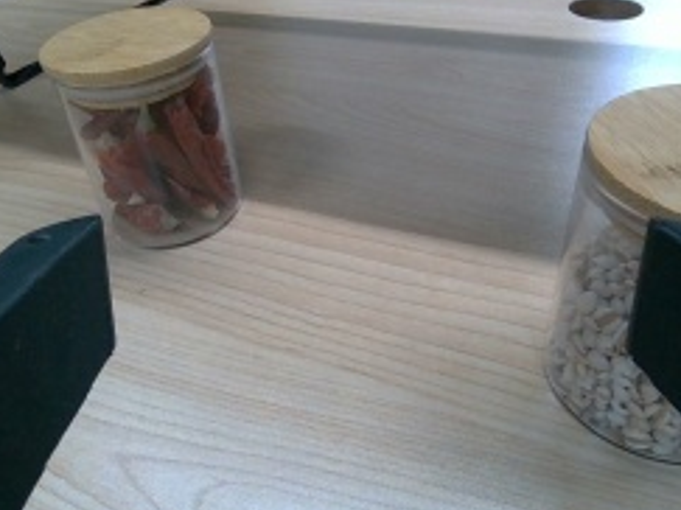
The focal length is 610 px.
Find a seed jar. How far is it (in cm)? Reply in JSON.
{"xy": [603, 323], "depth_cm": 16.0}
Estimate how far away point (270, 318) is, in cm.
22.9
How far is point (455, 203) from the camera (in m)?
0.275
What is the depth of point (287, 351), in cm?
21.5
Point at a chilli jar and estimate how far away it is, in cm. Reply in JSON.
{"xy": [141, 127], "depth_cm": 23.5}
